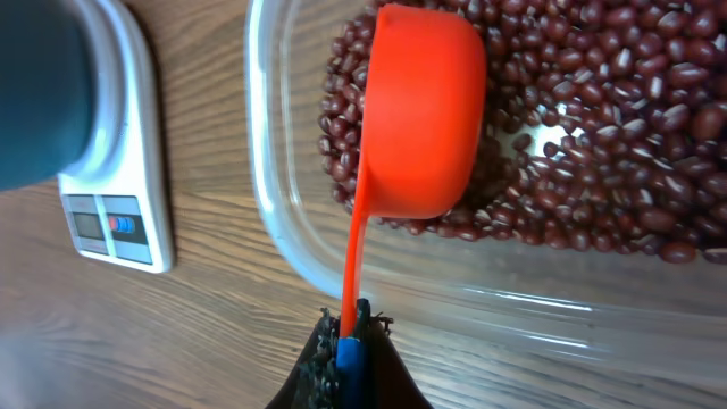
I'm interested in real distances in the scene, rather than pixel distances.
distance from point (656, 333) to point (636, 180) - 0.06 m
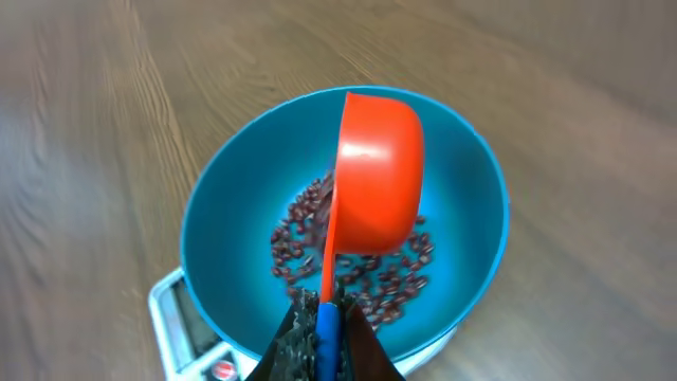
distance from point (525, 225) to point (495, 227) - 0.12 m
